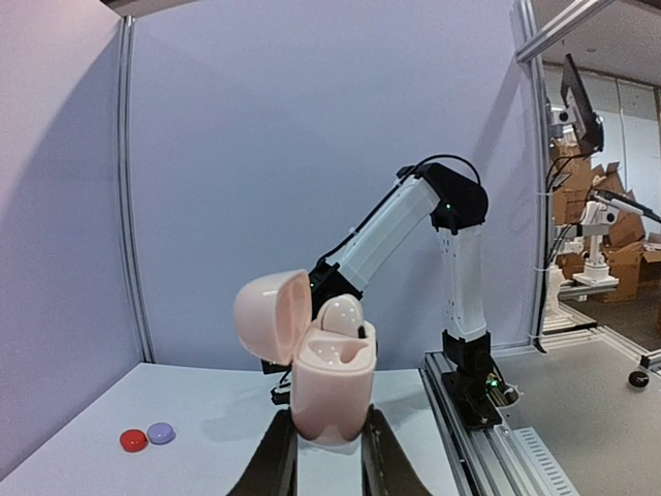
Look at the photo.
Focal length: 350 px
- So how far away from us is the surface at (149, 398) in this picture?
- 639 millimetres
- Relative to the camera, is the surface at (620, 275) nearer than the surface at (120, 150)? (Y/N)
- N
- I'd like the distance from the camera to the surface at (105, 256).
- 735 millimetres
- how far the surface at (149, 398) from the surface at (592, 258)
- 1540 millimetres
